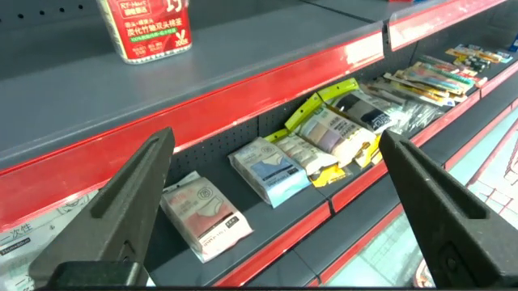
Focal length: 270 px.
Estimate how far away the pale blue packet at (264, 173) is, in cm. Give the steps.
True span ≈ 12.7 cm
Edges: (251, 186), (285, 155)
Span in pixels = √((285 - 251)² + (186 - 155)²) = 46 px
Distance from the camera = focal length · true span / span in pixels = 270 · 12.7 / 46 = 74.5 cm
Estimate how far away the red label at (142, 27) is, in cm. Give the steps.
True span ≈ 7.5 cm
Edges: (117, 29), (188, 24)
Span in pixels = √((188 - 117)² + (29 - 24)²) = 71 px
Distance from the camera = focal length · true span / span in pixels = 270 · 7.5 / 71 = 28.5 cm
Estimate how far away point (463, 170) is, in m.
1.42
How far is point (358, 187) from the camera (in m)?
0.73
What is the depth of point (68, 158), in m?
0.22
